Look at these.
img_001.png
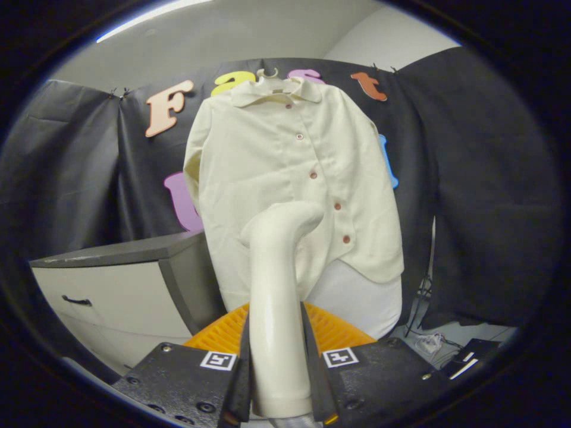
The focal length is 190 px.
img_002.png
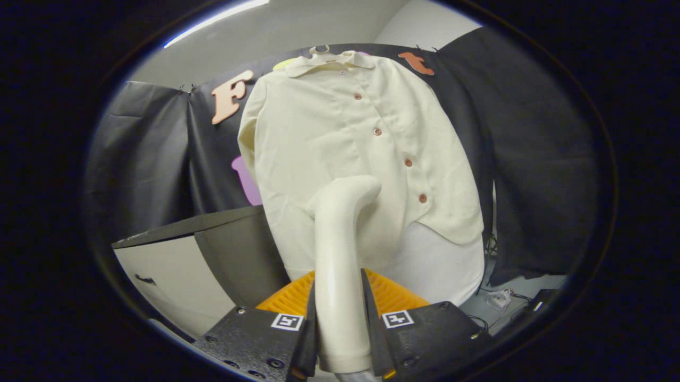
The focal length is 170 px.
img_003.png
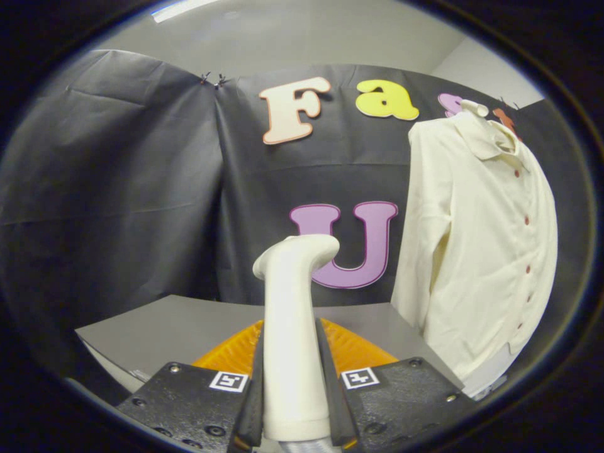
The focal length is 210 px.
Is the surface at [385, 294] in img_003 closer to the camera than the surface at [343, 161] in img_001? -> no
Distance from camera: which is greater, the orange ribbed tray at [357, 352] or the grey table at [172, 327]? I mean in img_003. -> the grey table
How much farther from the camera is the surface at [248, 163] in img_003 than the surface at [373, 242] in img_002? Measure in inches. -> 14.5 in
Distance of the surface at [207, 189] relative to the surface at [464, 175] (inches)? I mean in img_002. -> 35.2 in
